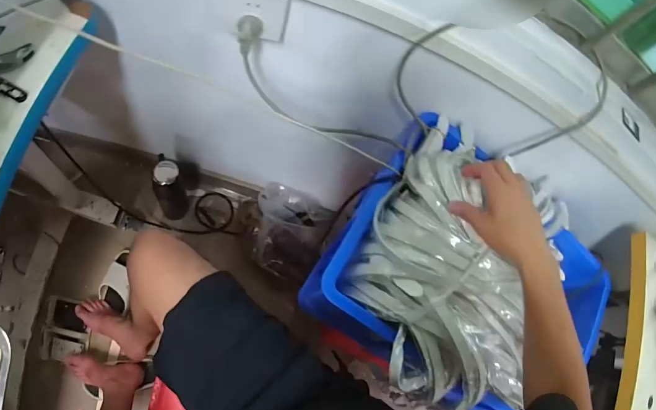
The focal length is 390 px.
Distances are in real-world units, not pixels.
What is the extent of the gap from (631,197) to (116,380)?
1461mm

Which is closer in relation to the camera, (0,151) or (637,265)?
(0,151)

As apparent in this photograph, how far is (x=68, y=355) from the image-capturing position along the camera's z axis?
858mm

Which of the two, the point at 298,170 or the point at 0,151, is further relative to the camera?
the point at 298,170

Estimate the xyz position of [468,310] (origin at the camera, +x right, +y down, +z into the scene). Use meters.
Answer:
(0.195, 0.138, 0.490)

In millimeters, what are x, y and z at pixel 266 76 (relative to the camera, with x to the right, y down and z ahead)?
(-101, -223, 628)

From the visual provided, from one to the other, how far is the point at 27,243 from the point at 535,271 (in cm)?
125.2

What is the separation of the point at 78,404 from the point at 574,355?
118.2cm

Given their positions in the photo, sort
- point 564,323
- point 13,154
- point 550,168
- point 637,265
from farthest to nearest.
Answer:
1. point 550,168
2. point 637,265
3. point 13,154
4. point 564,323

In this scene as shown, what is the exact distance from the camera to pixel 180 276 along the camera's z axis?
0.522 m

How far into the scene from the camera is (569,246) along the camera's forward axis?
2.130 feet

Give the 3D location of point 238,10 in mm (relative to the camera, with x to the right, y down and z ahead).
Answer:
(-116, -272, 470)

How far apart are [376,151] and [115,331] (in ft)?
2.562

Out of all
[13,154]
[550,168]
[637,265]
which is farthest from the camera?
[550,168]

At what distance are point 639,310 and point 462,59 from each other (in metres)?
0.567

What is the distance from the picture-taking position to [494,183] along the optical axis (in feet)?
1.503

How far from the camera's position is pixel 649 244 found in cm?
58.5

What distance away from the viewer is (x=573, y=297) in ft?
2.106

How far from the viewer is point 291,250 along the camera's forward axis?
1.077 metres

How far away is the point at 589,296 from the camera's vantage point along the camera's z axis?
63.3 cm

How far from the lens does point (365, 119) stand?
25.61 inches

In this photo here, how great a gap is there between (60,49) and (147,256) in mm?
356
